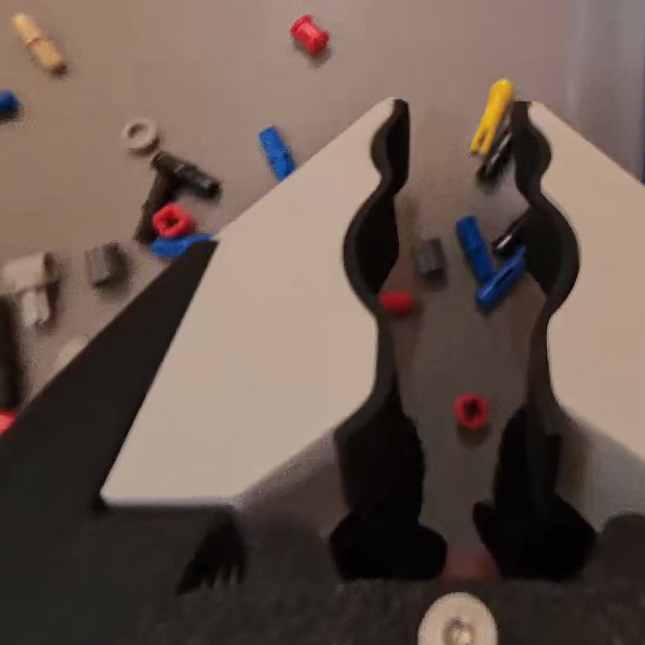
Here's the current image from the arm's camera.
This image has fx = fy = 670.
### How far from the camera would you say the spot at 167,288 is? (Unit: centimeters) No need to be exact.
Around 9 cm.

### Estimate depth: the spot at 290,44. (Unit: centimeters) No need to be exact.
Around 17 cm.

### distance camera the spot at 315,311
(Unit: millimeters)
Around 87 mm.

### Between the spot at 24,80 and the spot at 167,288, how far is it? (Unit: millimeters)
Around 116 mm.

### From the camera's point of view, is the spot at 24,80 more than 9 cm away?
Yes.

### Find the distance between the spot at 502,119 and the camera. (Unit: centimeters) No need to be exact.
Around 17 cm.

